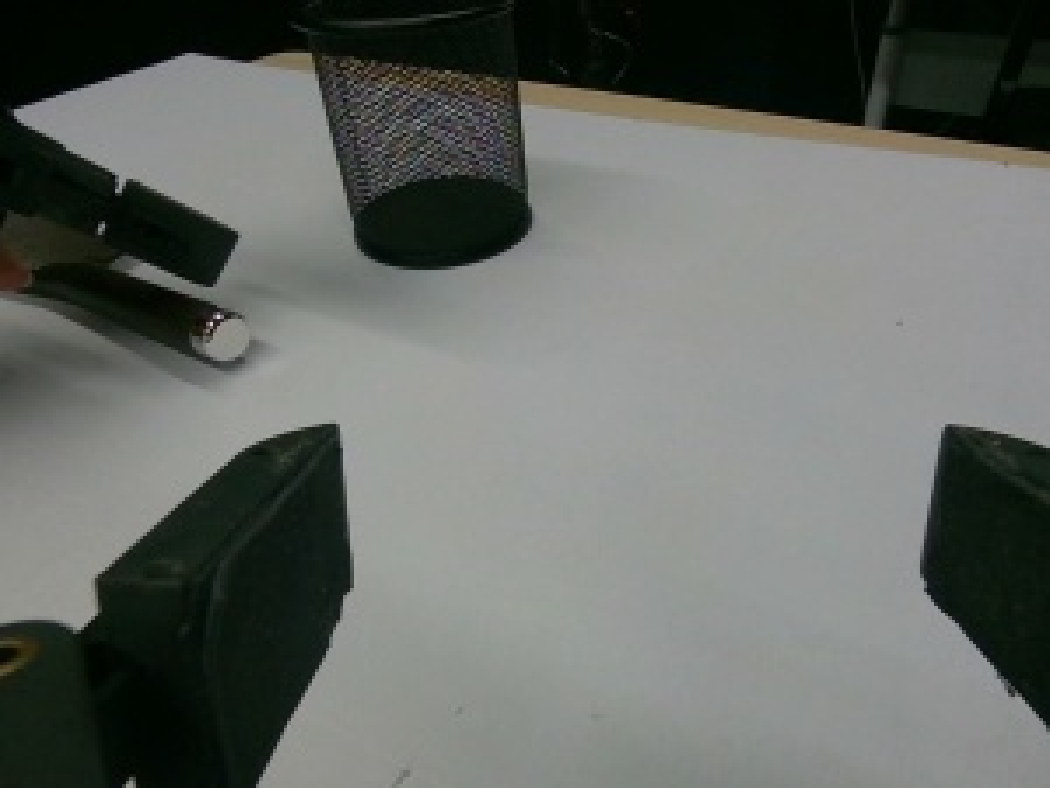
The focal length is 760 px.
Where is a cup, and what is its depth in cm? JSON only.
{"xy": [411, 57], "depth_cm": 27.2}
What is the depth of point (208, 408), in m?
0.261
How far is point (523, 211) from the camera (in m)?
0.341
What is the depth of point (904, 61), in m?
1.486
